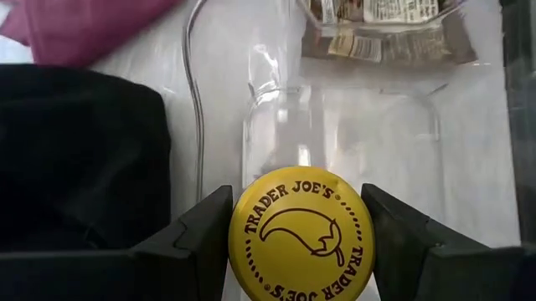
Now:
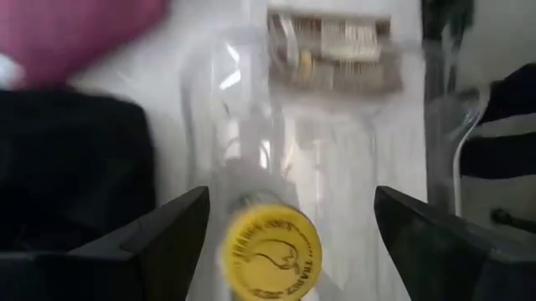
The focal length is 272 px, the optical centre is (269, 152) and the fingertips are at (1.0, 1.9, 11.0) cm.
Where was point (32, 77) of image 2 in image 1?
[40, 60]
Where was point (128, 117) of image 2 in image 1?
[141, 99]
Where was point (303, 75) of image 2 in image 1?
[343, 47]
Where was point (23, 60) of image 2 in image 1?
[30, 42]
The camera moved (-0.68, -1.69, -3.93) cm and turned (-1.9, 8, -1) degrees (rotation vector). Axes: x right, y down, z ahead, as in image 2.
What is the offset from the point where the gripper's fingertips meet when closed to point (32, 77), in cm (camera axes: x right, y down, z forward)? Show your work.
Match in image 1: (40, 60)
Lens distortion: small
With the camera's turn undone = (40, 60) rotated by (1.9, -8, 1) degrees = (-36, 30)
Shift in x = -36 − 32 = -68 px
Pixels from centre = -36 − 269 = -305 px
Depth = (focal length × move right − pixels from centre × move ahead) ÷ shift = (272 × (-0.68) − (-305) × (-3.93)) ÷ (-68) = (-184.96 − 1198.65) ÷ (-68) = -1383.61 ÷ (-68) = 20.3 cm
Right of the camera ≈ -18.0 cm
Down from the camera ≈ -5.7 cm
Offset = (right, down, depth) − fingertips = (-18.0, -5.7, 20.3) − (1.0, 1.9, 11.0) = (-19.0, -7.6, 9.3) cm
If I closed now, would that point be between the fingertips? no
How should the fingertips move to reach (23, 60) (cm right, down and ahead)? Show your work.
Match in image 1: (30, 42)
Lens distortion: small
With the camera's turn undone = (30, 42) rotated by (1.9, -8, 1) degrees = (-50, 8)
Shift in x = -50 − 23 = -73 px
Pixels from centre = -50 − 269 = -319 px
Depth = (focal length × move right − pixels from centre × move ahead) ÷ shift = (272 × (-0.68) − (-319) × (-3.93)) ÷ (-73) = (-184.96 − 1253.67) ÷ (-73) = -1438.63 ÷ (-73) = 19.7 cm
Right of the camera ≈ -18.1 cm
Down from the camera ≈ -6.8 cm
Offset = (right, down, depth) − fingertips = (-18.1, -6.8, 19.7) − (1.0, 1.9, 11.0) = (-19.1, -8.7, 8.7) cm
If I closed now, would that point be between the fingertips? no
